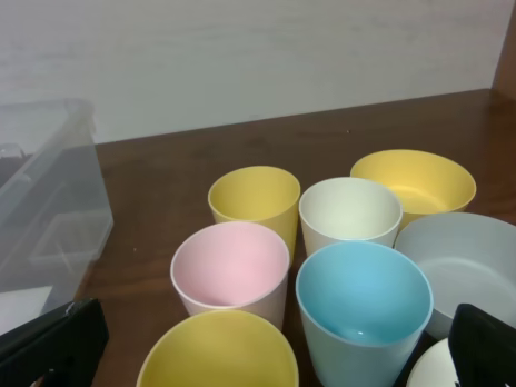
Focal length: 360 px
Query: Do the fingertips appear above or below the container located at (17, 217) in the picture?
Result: Below.
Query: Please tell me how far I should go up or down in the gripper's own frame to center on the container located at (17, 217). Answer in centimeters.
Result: Down by 3.9 cm.
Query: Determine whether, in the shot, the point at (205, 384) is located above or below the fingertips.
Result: Below.
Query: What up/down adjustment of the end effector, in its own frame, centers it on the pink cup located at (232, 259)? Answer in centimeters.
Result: Down by 8.5 cm.
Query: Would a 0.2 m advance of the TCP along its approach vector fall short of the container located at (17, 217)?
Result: No.
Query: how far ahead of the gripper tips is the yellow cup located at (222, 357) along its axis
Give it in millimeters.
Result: 81 mm.
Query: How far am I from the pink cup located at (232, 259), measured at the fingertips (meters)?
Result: 0.183 m.
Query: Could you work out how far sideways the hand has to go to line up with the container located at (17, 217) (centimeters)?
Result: Left by 17.1 cm.
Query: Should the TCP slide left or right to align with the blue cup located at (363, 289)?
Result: Right.
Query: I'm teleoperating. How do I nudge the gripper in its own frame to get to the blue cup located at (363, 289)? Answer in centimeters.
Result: Right by 6.2 cm, down by 9.1 cm, forward by 13.1 cm.
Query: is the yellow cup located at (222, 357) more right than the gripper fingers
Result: No.
